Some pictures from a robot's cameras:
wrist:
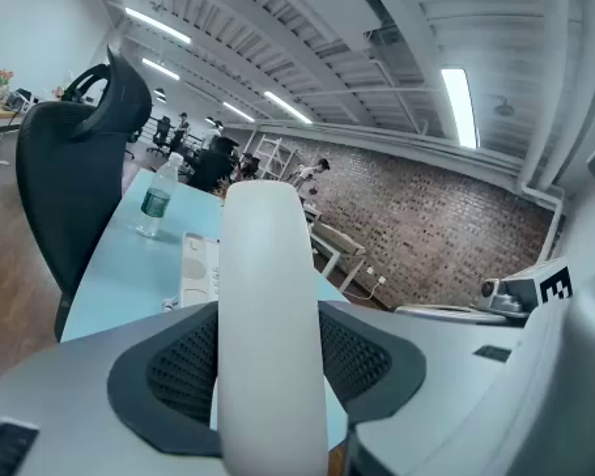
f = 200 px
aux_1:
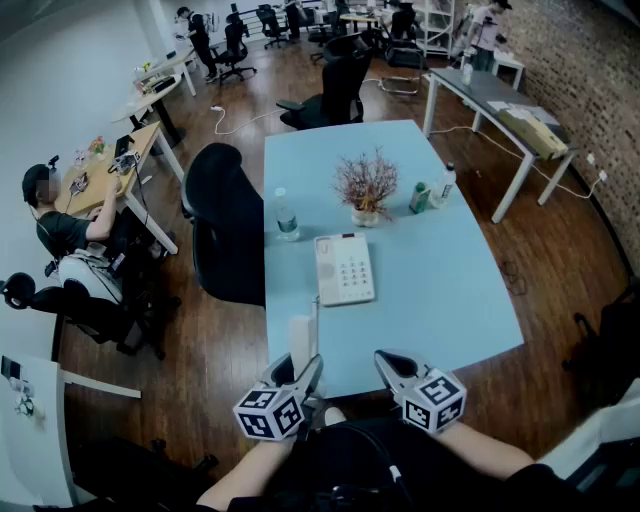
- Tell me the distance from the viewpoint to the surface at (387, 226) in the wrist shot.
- ~3.47 meters
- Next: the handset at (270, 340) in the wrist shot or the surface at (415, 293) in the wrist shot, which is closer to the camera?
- the handset at (270, 340) in the wrist shot
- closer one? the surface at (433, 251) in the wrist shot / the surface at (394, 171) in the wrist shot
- the surface at (433, 251) in the wrist shot
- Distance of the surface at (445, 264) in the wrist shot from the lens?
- ~2.84 meters
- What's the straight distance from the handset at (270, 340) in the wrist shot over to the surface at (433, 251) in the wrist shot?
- ~3.65 meters
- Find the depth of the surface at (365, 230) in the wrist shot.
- ~3.69 meters
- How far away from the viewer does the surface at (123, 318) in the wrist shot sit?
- ~0.23 meters
